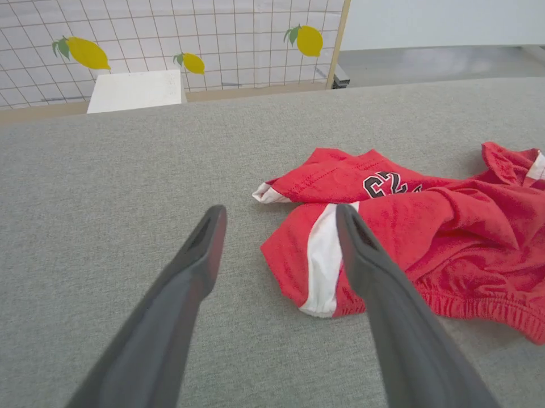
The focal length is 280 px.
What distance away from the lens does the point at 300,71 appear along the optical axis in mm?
849

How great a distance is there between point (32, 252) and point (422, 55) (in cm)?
144.6

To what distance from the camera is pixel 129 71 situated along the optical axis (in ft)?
2.400

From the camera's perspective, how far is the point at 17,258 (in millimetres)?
206

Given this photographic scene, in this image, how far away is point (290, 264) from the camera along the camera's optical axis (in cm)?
17.7

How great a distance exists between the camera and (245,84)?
33.23 inches

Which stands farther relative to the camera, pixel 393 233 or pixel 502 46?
pixel 502 46

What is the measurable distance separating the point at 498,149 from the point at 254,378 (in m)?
0.303

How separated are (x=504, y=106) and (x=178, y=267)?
482 mm

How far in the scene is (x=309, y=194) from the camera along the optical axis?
0.688 feet

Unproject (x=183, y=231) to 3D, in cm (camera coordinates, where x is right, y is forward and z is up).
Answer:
(-7.3, 22.4, -2.2)

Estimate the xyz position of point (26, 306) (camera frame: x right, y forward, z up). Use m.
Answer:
(-0.171, 0.187, -0.072)

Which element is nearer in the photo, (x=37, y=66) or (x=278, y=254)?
(x=278, y=254)

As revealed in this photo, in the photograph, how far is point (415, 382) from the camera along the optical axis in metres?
0.053

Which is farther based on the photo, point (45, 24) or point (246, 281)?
point (45, 24)

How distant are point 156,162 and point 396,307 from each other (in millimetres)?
257

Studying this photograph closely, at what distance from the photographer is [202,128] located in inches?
12.08
